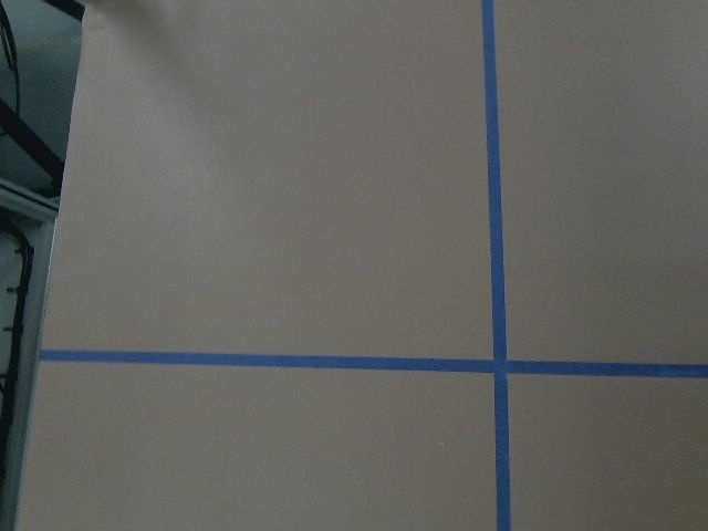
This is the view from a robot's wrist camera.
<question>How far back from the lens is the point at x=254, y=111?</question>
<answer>Estimated at 18.5 in.</answer>
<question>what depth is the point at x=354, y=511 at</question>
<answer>About 15.5 in.</answer>
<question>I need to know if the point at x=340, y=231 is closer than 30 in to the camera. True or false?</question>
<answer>True</answer>
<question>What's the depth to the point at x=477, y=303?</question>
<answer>16.1 in.</answer>
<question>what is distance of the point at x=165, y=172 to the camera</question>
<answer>I'd say 18.6 in.</answer>
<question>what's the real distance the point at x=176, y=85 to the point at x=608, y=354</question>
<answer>17.5 in or so.</answer>
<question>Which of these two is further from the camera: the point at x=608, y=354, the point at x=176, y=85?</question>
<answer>the point at x=176, y=85</answer>
